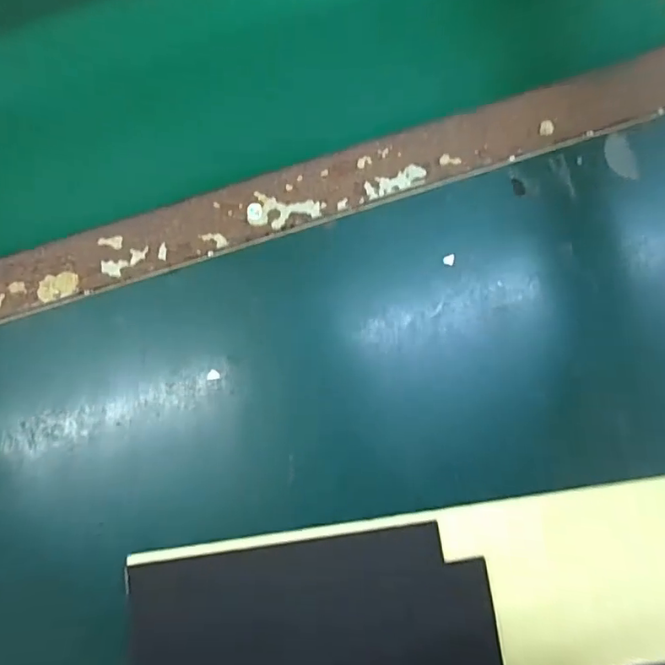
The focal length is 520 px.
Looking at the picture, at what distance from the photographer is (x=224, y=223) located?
338 millimetres

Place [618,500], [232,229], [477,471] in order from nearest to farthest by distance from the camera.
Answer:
[232,229], [618,500], [477,471]

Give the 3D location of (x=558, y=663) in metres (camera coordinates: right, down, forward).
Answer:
(0.134, 0.197, 0.363)

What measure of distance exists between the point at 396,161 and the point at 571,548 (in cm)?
27.5

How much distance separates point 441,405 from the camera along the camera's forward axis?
2.067ft

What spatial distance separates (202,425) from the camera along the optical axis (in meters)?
0.640

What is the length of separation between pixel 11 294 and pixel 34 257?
1.13 inches

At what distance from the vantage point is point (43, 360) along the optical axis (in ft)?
1.842

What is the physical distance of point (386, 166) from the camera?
0.341m

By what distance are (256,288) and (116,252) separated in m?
0.314

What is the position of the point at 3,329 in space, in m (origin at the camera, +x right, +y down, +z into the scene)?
(-0.344, -0.004, 0.514)

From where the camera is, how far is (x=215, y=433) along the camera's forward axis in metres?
0.650

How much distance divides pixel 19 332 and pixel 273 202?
361 millimetres

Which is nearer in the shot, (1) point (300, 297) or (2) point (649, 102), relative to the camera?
(2) point (649, 102)

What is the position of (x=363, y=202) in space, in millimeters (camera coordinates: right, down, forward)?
(20, -89, 343)

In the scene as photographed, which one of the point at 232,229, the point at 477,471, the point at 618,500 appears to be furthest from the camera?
the point at 477,471

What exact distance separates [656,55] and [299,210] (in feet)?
0.828

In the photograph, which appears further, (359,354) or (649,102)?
(359,354)

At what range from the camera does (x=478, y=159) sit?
0.345m

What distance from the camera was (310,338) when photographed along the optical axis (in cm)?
66.0

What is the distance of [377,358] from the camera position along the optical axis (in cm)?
64.4

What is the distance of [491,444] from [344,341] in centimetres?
19.6

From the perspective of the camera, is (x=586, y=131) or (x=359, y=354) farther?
(x=359, y=354)
